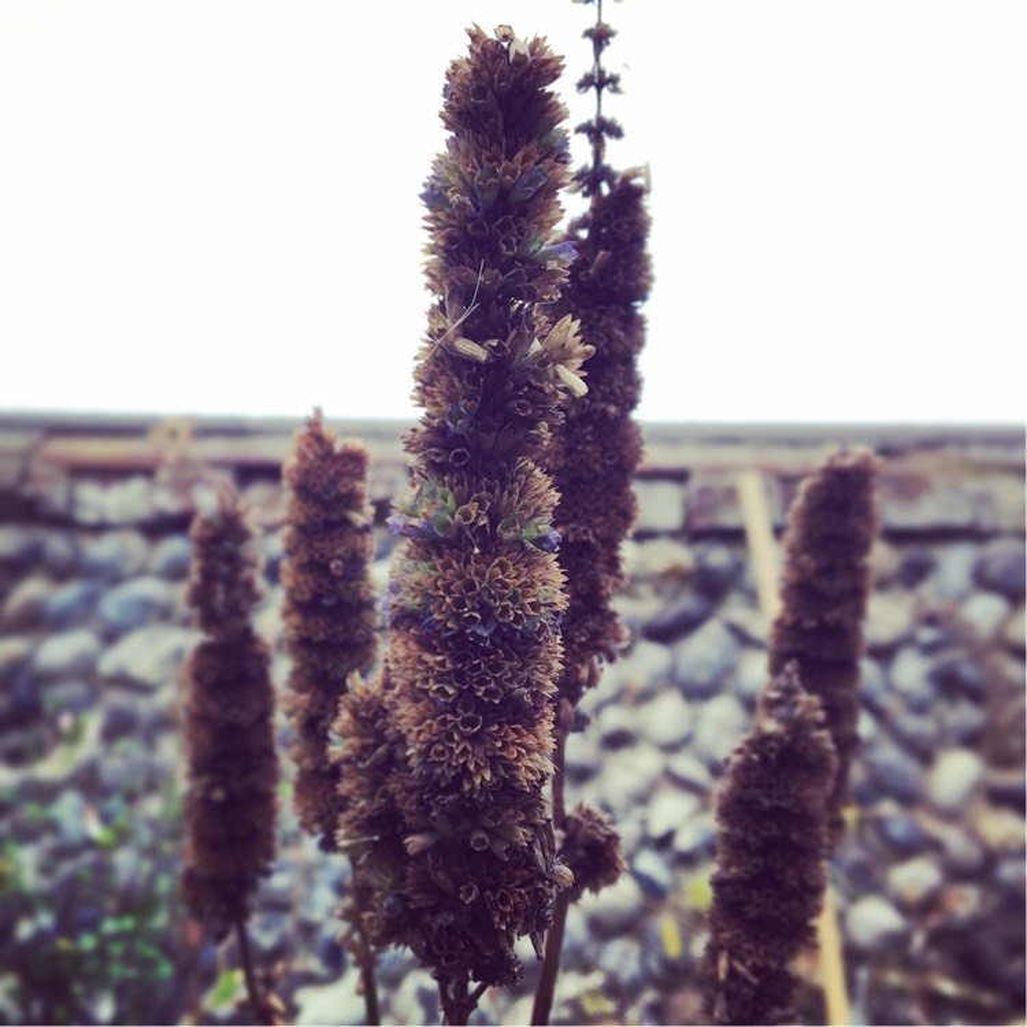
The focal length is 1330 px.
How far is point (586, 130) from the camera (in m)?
0.220
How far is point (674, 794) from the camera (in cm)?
30.5
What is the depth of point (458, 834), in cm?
19.1
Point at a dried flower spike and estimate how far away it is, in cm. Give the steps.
Position in the image: (479, 548)
Edges: (452, 1020), (507, 34)
Size in pixels = sqrt((507 - 452)^2 + (1020 - 34)^2) = 988 px
Physical size ≈ 14.0 cm
Depth = focal length * physical size / size in pixels = 1330 * 14.0 / 988 = 18.8 cm
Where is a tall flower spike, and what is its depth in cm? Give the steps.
Position in the image: (601, 426)
Edges: (577, 701), (618, 180)
Size in pixels = sqrt((618 - 577)^2 + (701 - 180)^2) = 523 px
Physical size ≈ 8.5 cm
Depth = focal length * physical size / size in pixels = 1330 * 8.5 / 523 = 21.6 cm
